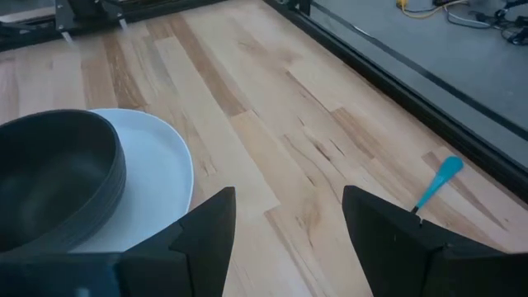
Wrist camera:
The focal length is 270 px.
If this photo were placed immediately to the left of another photo, would the plate at column 154, row 202 be closer to the join than to this photo's outer edge?
no
Someone directly behind the camera, looking where it looks, wants to face the blue-handled spoon at column 451, row 166. Should they turn right or left?
right
